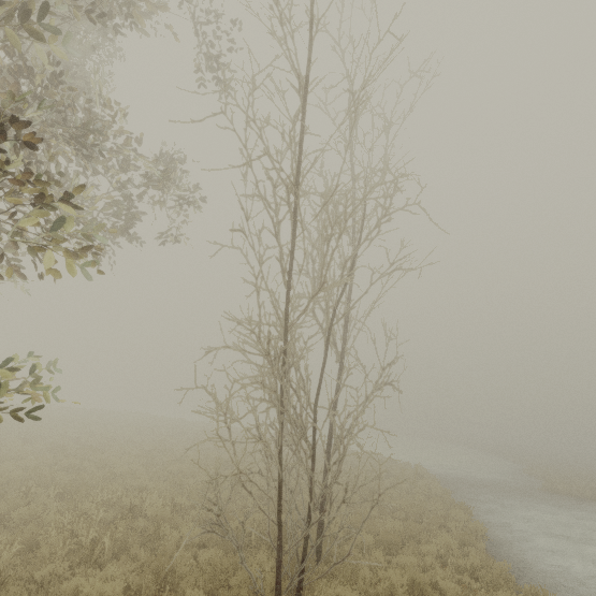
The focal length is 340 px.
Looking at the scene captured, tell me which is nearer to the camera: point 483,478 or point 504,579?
point 504,579

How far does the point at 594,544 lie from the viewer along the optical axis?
41.0 ft

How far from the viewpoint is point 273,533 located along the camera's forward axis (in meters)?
8.23

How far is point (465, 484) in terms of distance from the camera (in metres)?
21.3

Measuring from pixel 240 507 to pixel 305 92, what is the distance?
38.0ft

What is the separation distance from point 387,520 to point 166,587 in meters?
7.54

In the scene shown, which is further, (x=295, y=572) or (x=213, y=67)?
(x=213, y=67)

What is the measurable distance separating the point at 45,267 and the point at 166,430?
2834cm

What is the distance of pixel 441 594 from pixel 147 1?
13146 millimetres

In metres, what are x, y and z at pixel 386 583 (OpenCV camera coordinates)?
(1.73, 5.58, 6.66)

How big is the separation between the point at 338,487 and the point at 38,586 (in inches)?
443

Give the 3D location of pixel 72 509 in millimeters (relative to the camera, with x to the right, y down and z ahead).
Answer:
(-5560, 5237, 8583)

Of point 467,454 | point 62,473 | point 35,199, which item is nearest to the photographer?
point 35,199

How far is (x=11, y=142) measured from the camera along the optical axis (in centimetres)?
401

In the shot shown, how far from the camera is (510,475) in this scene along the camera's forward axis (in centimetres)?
2800

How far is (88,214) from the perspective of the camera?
23.9 feet

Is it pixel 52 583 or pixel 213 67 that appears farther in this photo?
pixel 213 67

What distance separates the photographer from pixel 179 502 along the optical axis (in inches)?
403

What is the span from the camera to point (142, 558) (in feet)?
22.8

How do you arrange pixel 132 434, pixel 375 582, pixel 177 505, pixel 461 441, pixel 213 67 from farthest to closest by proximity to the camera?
pixel 461 441 > pixel 132 434 > pixel 177 505 > pixel 213 67 > pixel 375 582

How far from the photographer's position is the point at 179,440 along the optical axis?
2226 centimetres
